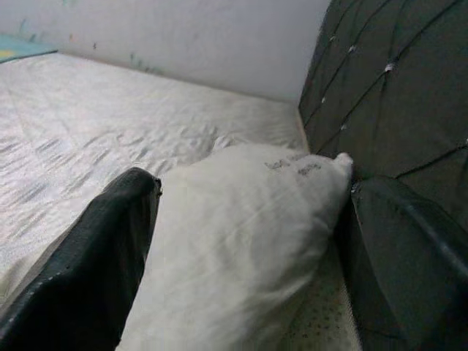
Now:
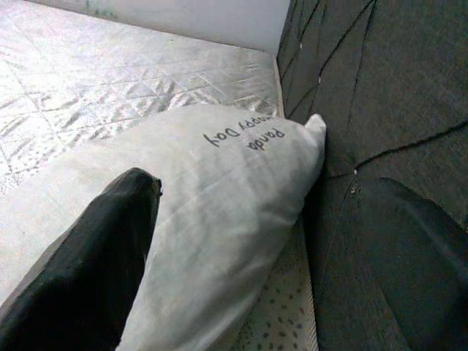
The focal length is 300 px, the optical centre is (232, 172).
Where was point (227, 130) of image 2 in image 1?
[281, 161]
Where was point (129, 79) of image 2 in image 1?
[180, 123]
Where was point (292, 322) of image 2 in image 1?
[334, 311]
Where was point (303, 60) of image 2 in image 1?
[327, 111]
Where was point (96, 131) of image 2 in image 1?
[162, 163]
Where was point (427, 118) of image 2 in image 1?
[427, 151]
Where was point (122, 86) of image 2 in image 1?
[176, 128]
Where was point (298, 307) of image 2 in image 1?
[337, 300]
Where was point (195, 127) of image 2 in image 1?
[257, 158]
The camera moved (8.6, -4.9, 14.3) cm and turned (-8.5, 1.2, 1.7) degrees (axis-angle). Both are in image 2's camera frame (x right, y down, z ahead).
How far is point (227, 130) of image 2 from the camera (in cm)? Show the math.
In image 1: (281, 161)
Lens distortion: small
Corrected for the turn = (281, 161) rotated by (8.5, -1.2, -1.7) degrees = (274, 115)
Shift in x = 274 - 227 = 47 px
Pixels from centre = 274 - 232 = 42 px
Depth = (focal length * move right - pixels from centre * move ahead) / shift = (300 * 8.6 - 42 * 14.3) / 47 = (2580 - 600.6) / 47 = 1979.4 / 47 = 42.1 cm
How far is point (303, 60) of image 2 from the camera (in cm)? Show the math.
In image 1: (327, 111)
Lens distortion: small
Corrected for the turn = (327, 111) rotated by (8.5, -1.2, -1.7) degrees = (321, 61)
Shift in x = 321 - 303 = 18 px
Pixels from centre = 321 - 232 = 89 px
Depth = (focal length * move right - pixels from centre * move ahead) / shift = (300 * 8.6 - 89 * 14.3) / 18 = (2580 - 1272.7) / 18 = 1307.3 / 18 = 72.6 cm
